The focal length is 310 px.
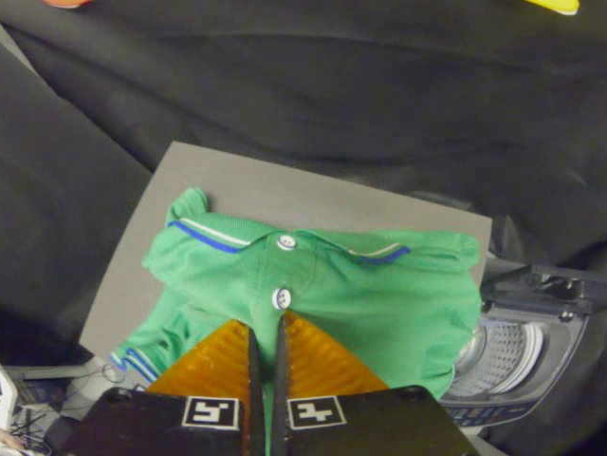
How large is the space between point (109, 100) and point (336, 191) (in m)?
0.798

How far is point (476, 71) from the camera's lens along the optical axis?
0.410m

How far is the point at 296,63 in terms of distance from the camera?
0.501 m

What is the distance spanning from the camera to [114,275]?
0.890 ft

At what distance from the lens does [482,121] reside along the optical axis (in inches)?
22.14

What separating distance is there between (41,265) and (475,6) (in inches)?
55.07

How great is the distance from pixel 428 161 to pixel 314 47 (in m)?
0.519

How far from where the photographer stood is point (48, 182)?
0.667m

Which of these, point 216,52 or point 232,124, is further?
point 232,124

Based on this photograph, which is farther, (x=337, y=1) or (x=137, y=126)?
(x=137, y=126)

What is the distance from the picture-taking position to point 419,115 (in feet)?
1.979

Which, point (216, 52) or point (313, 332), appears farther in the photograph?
point (216, 52)

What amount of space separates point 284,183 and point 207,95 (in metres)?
0.530

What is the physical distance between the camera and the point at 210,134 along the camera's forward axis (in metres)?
0.840

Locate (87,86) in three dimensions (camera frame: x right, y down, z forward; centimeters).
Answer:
(-59.6, -43.6, 60.1)

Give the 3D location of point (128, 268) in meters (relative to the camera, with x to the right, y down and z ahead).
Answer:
(-0.175, 0.052, 0.272)

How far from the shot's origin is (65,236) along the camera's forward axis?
2.722 feet

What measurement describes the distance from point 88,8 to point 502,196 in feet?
4.427

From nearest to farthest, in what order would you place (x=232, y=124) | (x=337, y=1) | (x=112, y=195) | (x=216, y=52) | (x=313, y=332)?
(x=313, y=332) < (x=337, y=1) < (x=216, y=52) < (x=232, y=124) < (x=112, y=195)

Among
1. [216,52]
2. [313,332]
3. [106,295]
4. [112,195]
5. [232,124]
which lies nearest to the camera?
[313,332]

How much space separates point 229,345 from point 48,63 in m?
0.912

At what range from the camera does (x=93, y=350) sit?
0.245m

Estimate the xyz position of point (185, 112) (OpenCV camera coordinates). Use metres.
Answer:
(-0.318, -0.355, 0.730)
